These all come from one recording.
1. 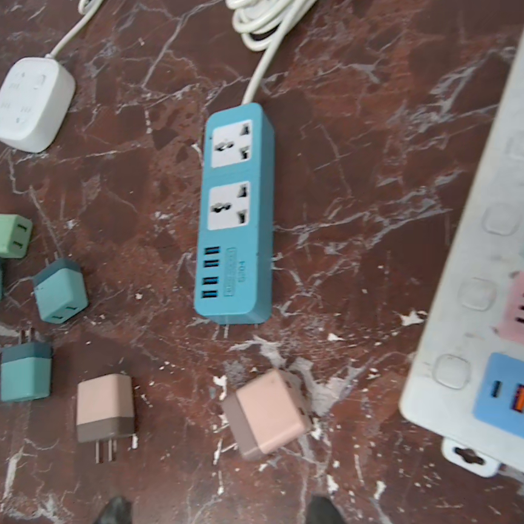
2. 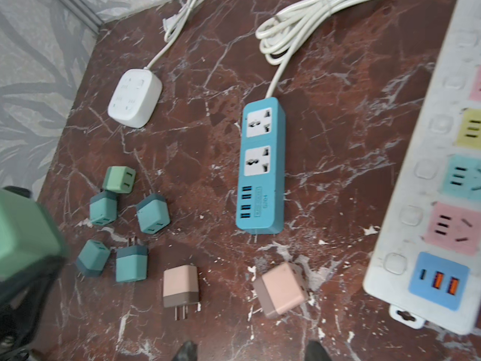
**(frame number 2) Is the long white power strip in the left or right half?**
Right

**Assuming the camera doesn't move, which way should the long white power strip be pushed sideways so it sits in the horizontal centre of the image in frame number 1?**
Left

